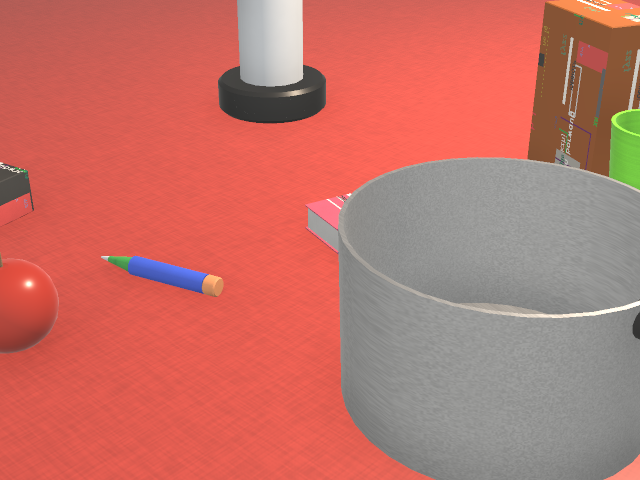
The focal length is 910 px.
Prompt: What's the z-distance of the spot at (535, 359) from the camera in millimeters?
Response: 446mm

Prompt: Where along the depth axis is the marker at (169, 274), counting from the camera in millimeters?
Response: 678mm

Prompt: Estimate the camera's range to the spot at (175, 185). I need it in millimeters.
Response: 850mm

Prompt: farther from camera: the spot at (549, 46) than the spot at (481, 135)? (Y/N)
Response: N

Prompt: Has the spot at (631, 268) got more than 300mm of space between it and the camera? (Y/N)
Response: Y

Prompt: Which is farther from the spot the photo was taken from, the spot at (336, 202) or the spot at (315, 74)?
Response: the spot at (315, 74)

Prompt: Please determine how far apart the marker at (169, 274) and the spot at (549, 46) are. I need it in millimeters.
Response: 394mm

